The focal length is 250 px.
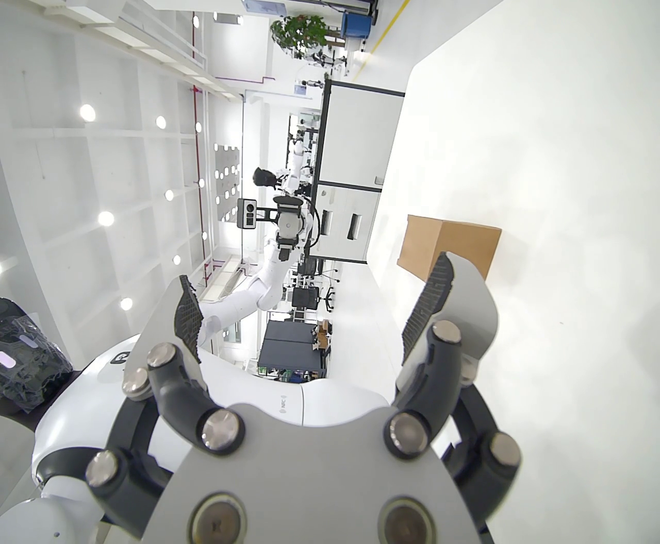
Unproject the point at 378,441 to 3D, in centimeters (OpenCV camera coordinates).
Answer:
(1.3, 3.9, 5.3)

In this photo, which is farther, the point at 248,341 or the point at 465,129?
the point at 248,341

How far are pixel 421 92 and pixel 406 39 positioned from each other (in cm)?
251.7

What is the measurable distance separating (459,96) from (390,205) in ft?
1.050

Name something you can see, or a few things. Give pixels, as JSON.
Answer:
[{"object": "carton", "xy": [448, 249]}]

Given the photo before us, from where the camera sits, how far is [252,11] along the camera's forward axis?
3.631 metres

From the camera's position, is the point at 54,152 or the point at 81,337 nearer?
the point at 54,152

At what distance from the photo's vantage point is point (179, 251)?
20.210 ft

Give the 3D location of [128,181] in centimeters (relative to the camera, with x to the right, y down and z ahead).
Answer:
(-342.3, -151.9, 437.0)

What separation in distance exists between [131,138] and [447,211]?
572.3 cm

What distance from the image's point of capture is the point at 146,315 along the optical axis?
5.263 meters

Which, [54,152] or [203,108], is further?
[203,108]

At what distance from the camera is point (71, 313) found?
3.606 metres

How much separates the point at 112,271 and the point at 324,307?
418.0 cm

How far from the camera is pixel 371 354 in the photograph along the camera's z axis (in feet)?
8.977

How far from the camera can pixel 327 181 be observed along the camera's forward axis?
1.021 metres

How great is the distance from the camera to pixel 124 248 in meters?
4.465

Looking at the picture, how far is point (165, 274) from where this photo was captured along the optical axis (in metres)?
5.738
